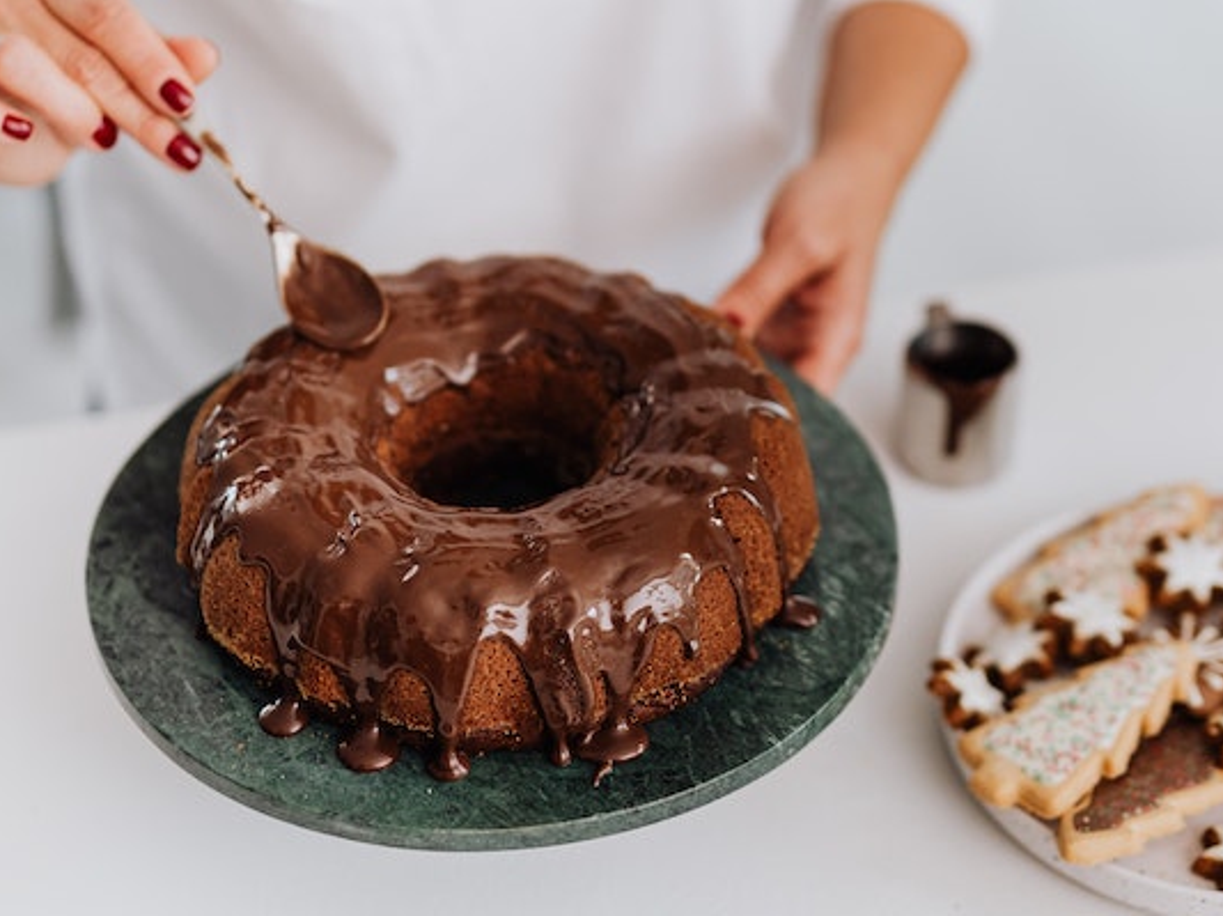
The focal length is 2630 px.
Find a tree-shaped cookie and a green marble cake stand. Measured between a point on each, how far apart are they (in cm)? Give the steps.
Tree-shaped cookie: pixel (1075, 731), depth ≈ 99.6 cm
Green marble cake stand: pixel (494, 786), depth ≈ 92.3 cm
Offset in the image plane ≈ 21.3 cm
Depth offset = 99.6 - 92.3 = 7.3 cm
Distance = √(offset in the image plane² + depth offset²) = √(21.3² + 7.3²) = 22.5 cm
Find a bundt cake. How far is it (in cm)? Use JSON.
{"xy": [496, 515], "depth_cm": 95.7}
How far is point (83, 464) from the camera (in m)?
1.179
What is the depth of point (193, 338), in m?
1.339
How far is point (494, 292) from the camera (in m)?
1.071
